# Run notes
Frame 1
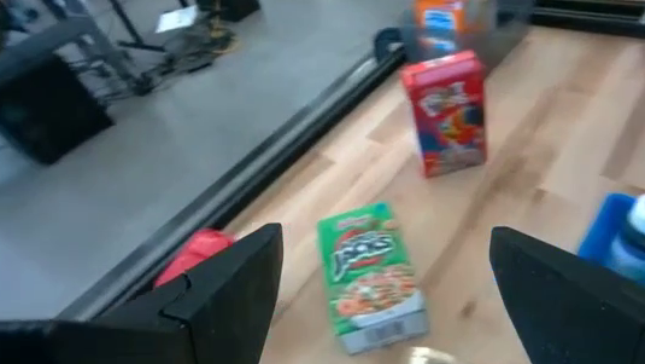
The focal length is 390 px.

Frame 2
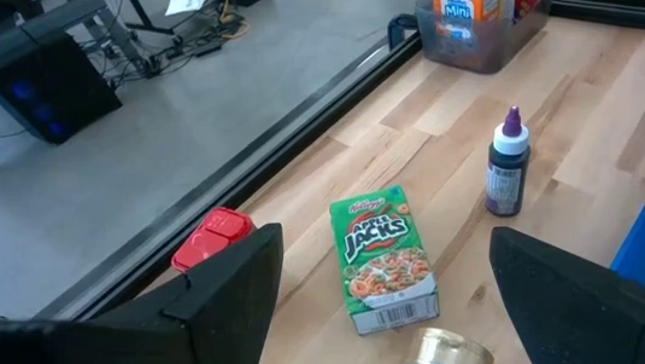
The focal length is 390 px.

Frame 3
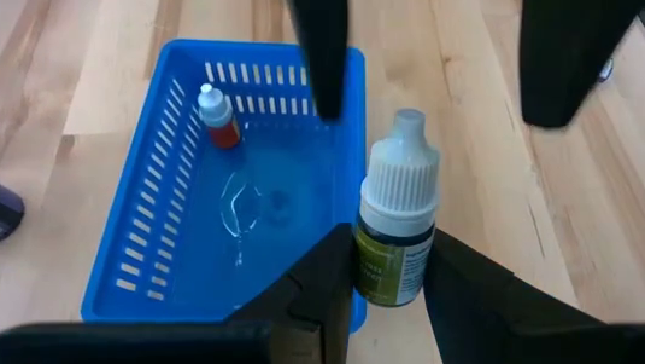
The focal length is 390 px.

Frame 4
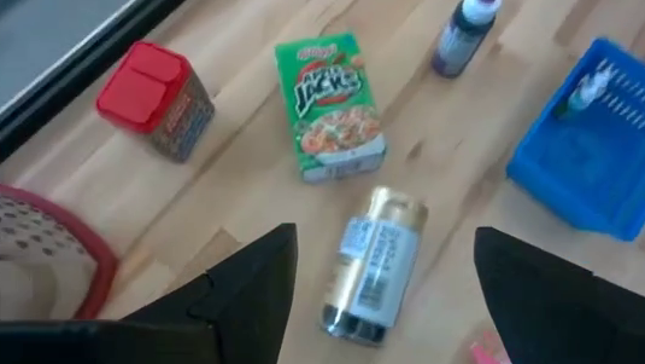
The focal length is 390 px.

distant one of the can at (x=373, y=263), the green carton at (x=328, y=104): the green carton
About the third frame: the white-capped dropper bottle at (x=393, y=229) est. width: 0.016m
